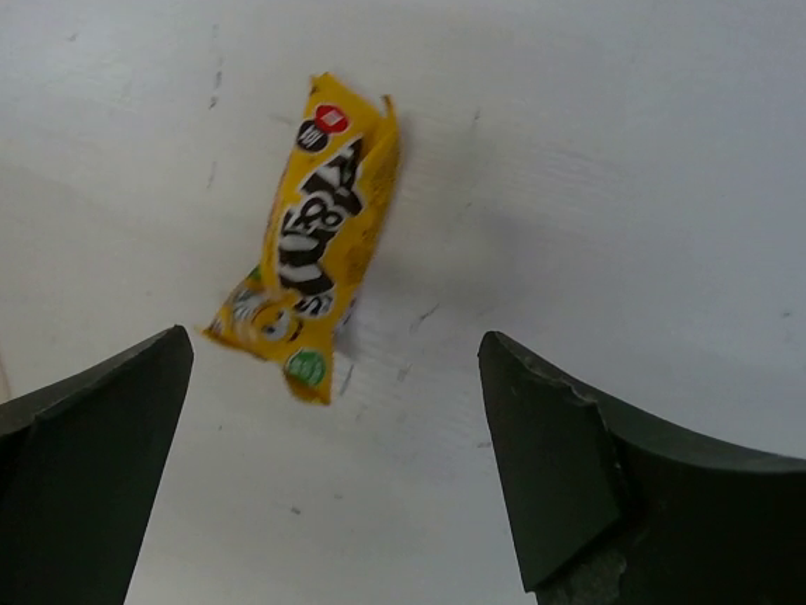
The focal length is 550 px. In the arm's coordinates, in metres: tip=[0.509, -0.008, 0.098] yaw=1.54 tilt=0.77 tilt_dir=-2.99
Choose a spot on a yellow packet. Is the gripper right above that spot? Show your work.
Yellow packet: at (282, 315)
Going straight down, the gripper lands at: (376, 298)
Error right in the picture ≈ -0.029 m
Error up in the picture ≈ -0.002 m
Picture right, in the arm's axes = (cos(yaw), sin(yaw)) = (cos(1.54), sin(1.54)) = (0.031, 1.000)
Picture up, in the arm's axes = (-sin(yaw), cos(yaw)) = (-1.000, 0.031)
Move = error right * picture right + error up * picture up = -0.029 * (0.031, 1.000) + (-0.002) * (-1.000, 0.031) = (0.001, -0.029) m
Target = tip + move = (0.509, -0.008) + (0.001, -0.029) = (0.510, -0.037) m
Distance to move = sqrt(0.001^2 + (-0.029)^2) = 0.029 m
Lined up (within 0.02 m)? 0.029 >= 0.02, so no
